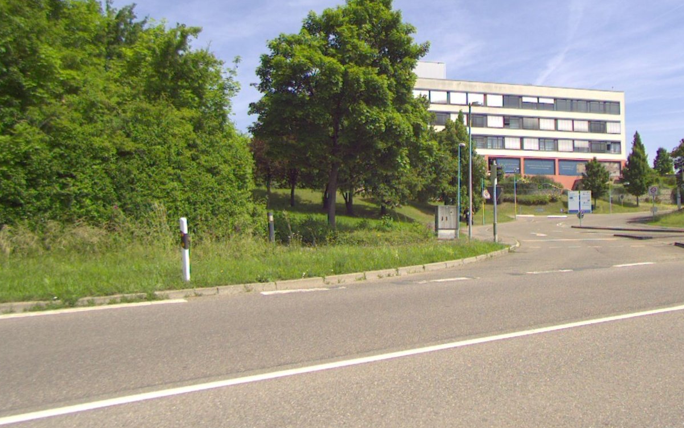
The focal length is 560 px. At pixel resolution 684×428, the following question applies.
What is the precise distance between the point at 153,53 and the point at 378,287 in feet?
39.4

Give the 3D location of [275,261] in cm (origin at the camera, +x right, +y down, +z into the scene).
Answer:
(-121, 84, 1033)

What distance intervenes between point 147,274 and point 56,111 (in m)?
7.56

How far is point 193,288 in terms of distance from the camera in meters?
8.58

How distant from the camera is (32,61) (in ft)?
50.1

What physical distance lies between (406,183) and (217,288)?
34016 millimetres

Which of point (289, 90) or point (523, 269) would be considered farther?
point (289, 90)

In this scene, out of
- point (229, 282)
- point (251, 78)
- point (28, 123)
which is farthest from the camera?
point (251, 78)

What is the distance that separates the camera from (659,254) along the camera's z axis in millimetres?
14394

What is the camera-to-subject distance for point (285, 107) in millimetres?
19572

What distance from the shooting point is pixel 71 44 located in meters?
17.4

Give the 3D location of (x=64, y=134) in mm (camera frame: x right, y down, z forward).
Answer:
(-7105, -1957, 14377)

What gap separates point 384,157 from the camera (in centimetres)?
2151

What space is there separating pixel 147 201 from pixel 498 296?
10516 mm

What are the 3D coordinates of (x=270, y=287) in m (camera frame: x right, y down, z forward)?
(-1.12, 1.10, 8.85)

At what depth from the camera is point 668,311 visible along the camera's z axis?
7.06 meters

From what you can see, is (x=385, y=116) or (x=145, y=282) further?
(x=385, y=116)

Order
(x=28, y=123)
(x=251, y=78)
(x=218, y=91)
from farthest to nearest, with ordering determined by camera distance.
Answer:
1. (x=251, y=78)
2. (x=218, y=91)
3. (x=28, y=123)

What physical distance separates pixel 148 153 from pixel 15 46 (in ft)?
16.2

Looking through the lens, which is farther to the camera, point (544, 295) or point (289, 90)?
point (289, 90)

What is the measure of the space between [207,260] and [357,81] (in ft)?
35.2

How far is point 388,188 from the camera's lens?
133 feet

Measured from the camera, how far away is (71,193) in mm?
14483
